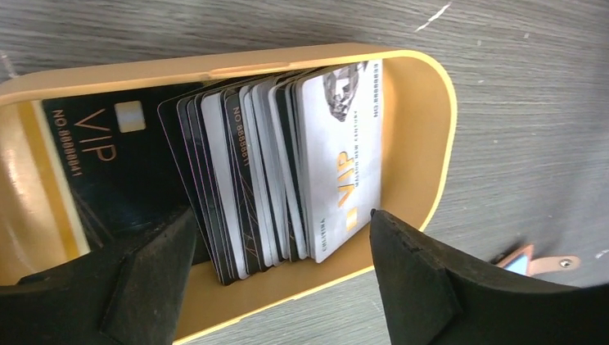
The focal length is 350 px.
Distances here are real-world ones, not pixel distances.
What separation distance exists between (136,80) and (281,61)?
0.044 meters

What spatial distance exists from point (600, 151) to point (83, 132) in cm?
41.8

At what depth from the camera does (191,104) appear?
0.118m

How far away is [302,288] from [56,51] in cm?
13.2

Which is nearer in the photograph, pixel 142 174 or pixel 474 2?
pixel 142 174

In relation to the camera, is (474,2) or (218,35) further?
(474,2)

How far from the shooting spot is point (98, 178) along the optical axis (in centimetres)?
12.5

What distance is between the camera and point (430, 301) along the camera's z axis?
0.285ft

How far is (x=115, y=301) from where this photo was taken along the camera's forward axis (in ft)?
0.252

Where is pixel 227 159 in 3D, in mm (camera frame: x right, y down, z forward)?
(-29, -5, 133)

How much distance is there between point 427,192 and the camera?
6.93 inches

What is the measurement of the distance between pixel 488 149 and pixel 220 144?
20.5 centimetres

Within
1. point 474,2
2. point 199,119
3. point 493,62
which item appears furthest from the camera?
point 493,62

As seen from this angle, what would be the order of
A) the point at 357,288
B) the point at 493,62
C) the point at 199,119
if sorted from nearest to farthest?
the point at 199,119, the point at 493,62, the point at 357,288

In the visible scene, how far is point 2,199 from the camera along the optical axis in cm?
11.8

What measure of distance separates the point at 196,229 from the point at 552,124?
28.4 centimetres

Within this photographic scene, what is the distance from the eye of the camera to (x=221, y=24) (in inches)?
5.40

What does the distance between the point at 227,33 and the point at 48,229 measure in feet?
0.340

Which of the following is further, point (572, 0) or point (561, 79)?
point (561, 79)

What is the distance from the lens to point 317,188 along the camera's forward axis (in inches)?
5.82

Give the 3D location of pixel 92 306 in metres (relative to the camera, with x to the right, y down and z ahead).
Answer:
(-0.042, 0.026, 0.068)

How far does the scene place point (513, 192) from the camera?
0.969 ft

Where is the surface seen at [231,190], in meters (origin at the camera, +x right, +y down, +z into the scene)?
(-0.029, 0.007, 0.140)
